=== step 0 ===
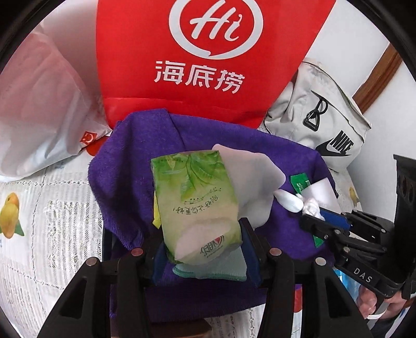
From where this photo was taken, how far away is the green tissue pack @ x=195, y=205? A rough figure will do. Approx. 4 inches
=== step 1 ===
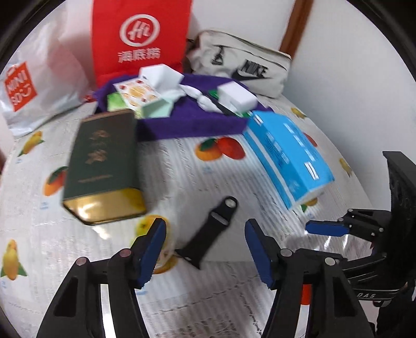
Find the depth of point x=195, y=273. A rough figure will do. Approx. 5 inches
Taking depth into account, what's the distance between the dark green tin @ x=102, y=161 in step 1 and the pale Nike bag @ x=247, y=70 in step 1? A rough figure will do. Approx. 17 inches
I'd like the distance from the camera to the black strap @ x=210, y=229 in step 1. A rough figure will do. Approx. 7 inches
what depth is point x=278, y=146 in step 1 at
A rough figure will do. Approx. 8 inches
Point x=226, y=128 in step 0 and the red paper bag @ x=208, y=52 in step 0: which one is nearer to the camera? The red paper bag @ x=208, y=52 in step 0
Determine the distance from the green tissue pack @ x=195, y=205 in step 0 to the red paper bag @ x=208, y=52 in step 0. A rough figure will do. Approx. 5 inches
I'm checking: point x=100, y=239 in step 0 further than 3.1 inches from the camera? Yes
